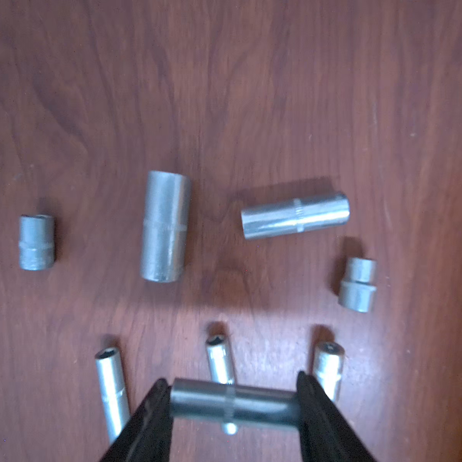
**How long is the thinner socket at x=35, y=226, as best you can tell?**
About 2.5 centimeters

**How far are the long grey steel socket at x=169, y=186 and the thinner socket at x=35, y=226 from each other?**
About 6.9 centimeters

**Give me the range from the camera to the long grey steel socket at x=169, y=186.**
About 11.2 centimeters

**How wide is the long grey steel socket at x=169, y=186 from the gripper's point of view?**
About 1.9 centimeters

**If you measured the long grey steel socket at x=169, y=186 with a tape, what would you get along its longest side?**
About 4.6 centimeters

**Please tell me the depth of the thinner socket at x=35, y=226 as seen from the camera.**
About 12.3 centimeters

